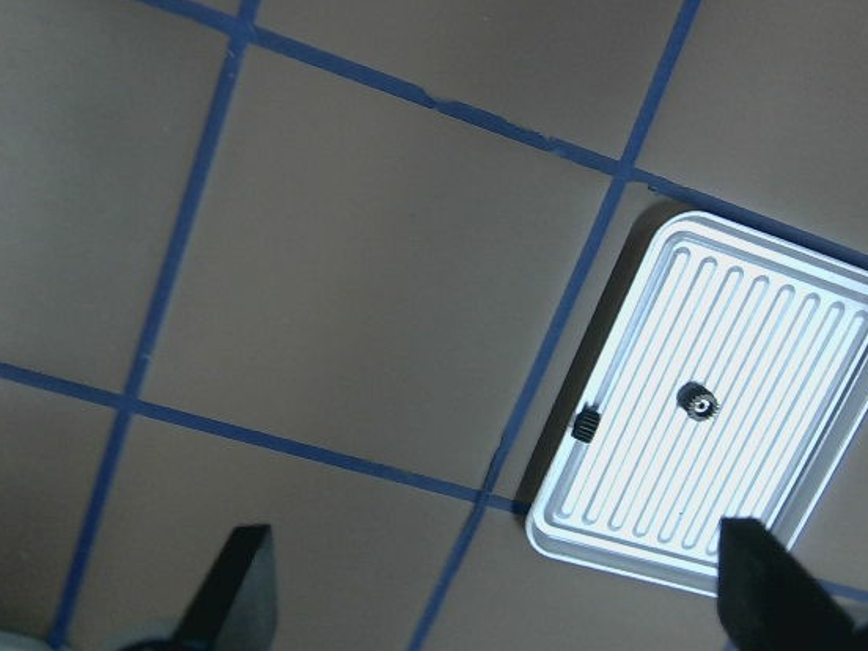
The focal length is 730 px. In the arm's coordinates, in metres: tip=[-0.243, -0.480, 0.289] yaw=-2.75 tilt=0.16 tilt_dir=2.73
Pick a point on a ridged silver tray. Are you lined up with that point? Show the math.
Ridged silver tray: at (788, 335)
Where the gripper would land: (403, 260)
Gap right in the picture ≈ 0.259 m
Gap up in the picture ≈ -0.064 m
Picture right, in the arm's axes = (cos(yaw), sin(yaw)) = (cos(-2.75), sin(-2.75)) = (-0.924, -0.382)
Picture up, in the arm's axes = (-sin(yaw), cos(yaw)) = (0.382, -0.924)
Move = gap right × picture right + gap up × picture up = 0.259 × (-0.924, -0.382) + (-0.064) × (0.382, -0.924) = (-0.264, -0.040) m
New position = tip + move = (-0.243, -0.480) + (-0.264, -0.040) = (-0.507, -0.520) m
Distance to move = √((-0.264)² + (-0.040)²) = 0.267 m
Lined up (within 0.02 m)? 0.267 ≥ 0.02, so no
